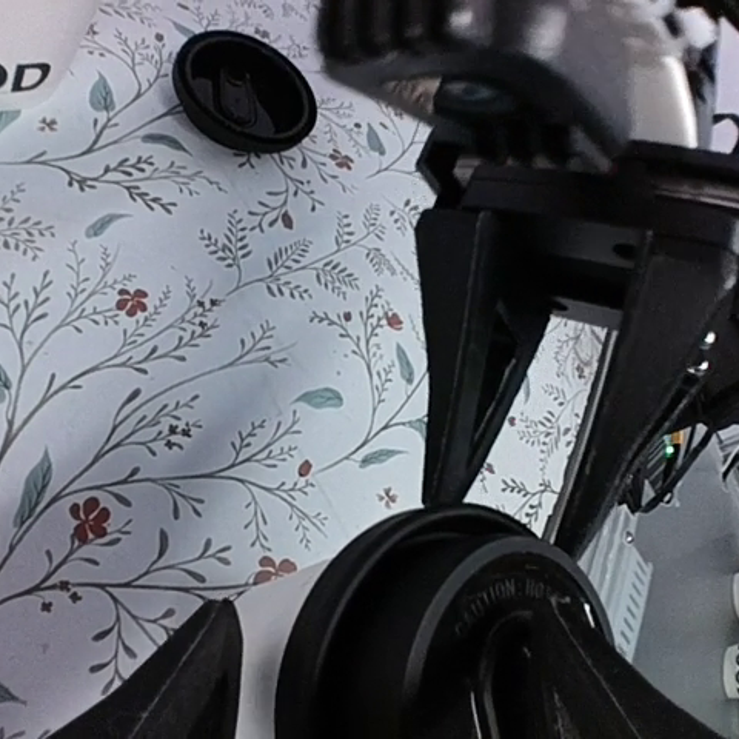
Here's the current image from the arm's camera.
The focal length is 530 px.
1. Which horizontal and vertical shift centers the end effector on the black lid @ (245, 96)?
0.083 m left / 0.110 m up.
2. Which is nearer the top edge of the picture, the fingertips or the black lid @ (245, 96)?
The black lid @ (245, 96).
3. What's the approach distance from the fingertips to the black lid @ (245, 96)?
0.254 m.
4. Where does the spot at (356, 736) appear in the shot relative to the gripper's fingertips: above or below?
Below.
